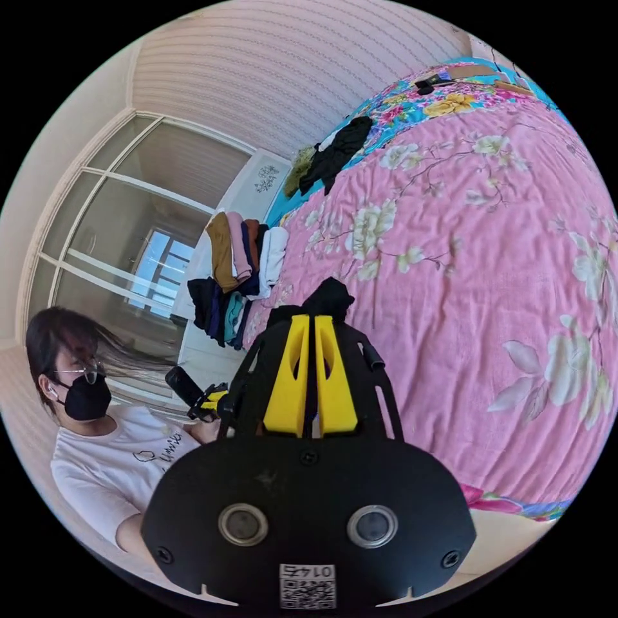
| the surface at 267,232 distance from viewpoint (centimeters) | 71.6 |
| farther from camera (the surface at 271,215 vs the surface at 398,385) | surface at 271,215 |
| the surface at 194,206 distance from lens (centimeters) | 111.3 |
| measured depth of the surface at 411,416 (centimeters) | 18.2 |
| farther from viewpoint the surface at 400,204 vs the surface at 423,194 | surface at 400,204 |
